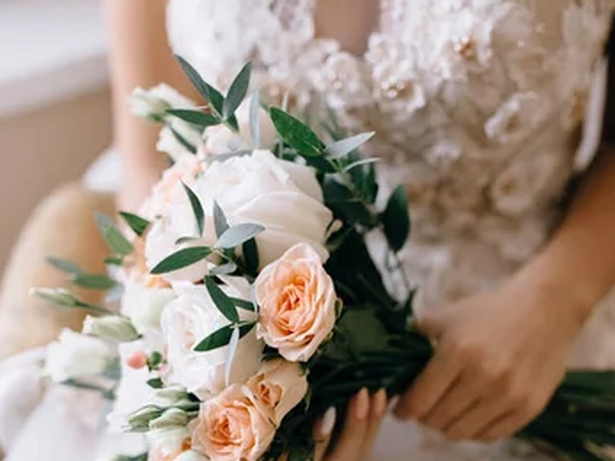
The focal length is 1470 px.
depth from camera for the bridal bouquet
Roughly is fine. 819 mm
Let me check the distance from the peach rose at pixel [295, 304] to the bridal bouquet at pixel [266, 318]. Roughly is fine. 19 mm
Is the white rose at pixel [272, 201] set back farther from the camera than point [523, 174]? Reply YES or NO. NO
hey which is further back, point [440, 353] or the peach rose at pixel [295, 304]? Point [440, 353]
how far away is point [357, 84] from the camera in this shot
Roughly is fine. 1003 mm
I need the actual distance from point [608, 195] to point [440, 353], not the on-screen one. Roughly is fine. 200 mm
